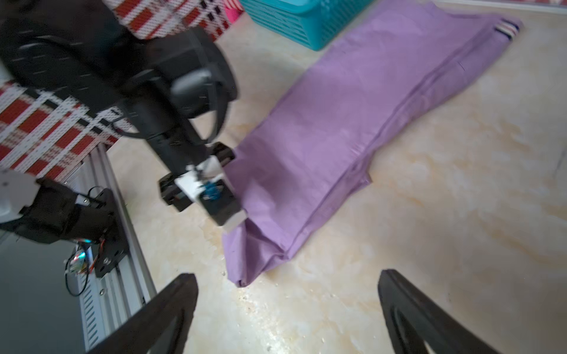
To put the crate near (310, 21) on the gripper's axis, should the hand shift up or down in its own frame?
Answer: Up
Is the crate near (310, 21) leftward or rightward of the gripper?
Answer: Right
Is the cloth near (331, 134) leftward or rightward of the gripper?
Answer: Right
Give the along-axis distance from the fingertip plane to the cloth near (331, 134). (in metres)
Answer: Around 0.261 m
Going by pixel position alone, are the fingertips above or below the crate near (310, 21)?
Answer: Below
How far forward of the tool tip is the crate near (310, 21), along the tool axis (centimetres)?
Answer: Around 40.3 cm
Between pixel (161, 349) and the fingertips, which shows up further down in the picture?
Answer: Pixel (161, 349)
